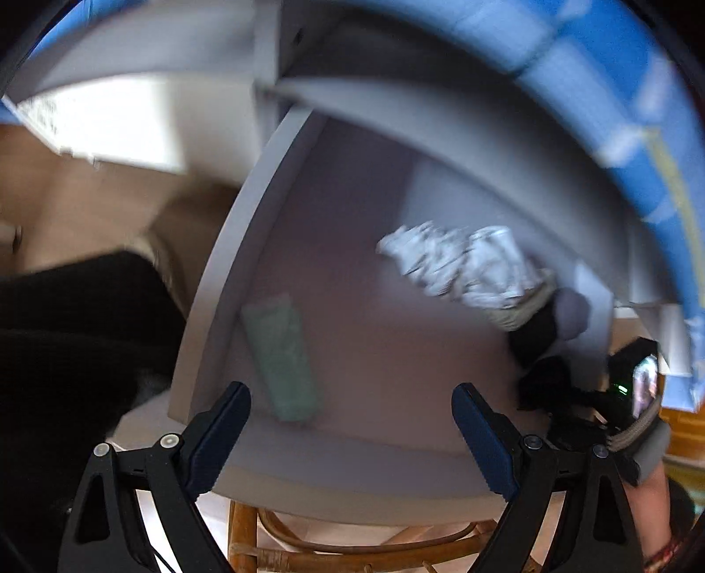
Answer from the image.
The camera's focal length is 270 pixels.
checking depth order, the spot at pixel (421, 420) or the spot at pixel (179, 237) nearer the camera? Use a full sentence.
=> From the camera's viewpoint, the closer of the spot at pixel (421, 420) and the spot at pixel (179, 237) is the spot at pixel (421, 420).
Give me the direct distance from the spot at pixel (179, 237) to the spot at pixel (293, 411). Use a full sentence.
=> The straight-line distance between the spot at pixel (179, 237) and the spot at pixel (293, 411) is 32.3 cm.
Checking: how far is the spot at pixel (414, 259) from the spot at pixel (189, 224)? Use a full sentence.
=> The direct distance between the spot at pixel (414, 259) and the spot at pixel (189, 224) works out to 34.0 cm.
What is the distance between the camera and the spot at pixel (414, 259)? Use a full sentence.
=> In this image, the depth of the spot at pixel (414, 259) is roughly 21.9 cm.
Looking at this photo, is the spot at pixel (394, 146) farther from the camera than the spot at pixel (293, 411)?
=> yes
